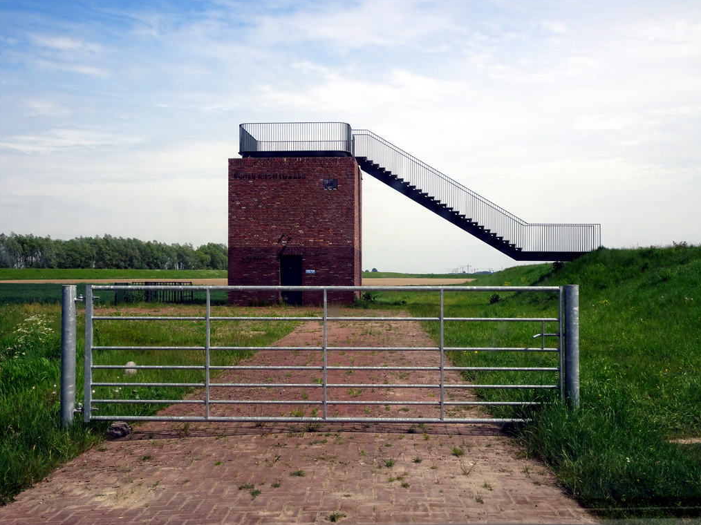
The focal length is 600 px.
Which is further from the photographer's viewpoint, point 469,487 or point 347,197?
point 347,197

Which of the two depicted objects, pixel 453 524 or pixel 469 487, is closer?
pixel 453 524

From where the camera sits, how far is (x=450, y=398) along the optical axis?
8.73 metres

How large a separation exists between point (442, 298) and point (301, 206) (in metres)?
21.7

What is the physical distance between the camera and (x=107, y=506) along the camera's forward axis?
15.9ft

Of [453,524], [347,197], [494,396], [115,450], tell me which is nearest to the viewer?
[453,524]

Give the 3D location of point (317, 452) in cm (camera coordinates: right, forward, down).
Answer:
(-34, 617, 195)

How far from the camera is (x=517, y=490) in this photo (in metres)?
5.12

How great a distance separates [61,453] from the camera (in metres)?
6.03

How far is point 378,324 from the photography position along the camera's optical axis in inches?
658

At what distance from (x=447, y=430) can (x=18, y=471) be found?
451cm

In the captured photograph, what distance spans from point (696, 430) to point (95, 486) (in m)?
6.30

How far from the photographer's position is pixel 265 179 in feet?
92.3

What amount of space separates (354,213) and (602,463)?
23274 millimetres

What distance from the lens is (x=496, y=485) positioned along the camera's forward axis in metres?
5.26

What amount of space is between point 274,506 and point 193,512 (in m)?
0.62

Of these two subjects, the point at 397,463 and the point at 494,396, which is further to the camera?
the point at 494,396

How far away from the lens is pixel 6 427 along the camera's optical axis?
6.47 meters

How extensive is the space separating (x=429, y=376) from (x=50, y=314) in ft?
50.3

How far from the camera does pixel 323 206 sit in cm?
2798

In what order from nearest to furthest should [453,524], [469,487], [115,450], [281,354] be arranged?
[453,524] → [469,487] → [115,450] → [281,354]

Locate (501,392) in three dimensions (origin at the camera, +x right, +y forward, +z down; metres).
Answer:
(2.08, 8.28, 1.79)

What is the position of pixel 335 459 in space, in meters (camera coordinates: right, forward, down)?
(-0.15, 5.94, 1.95)
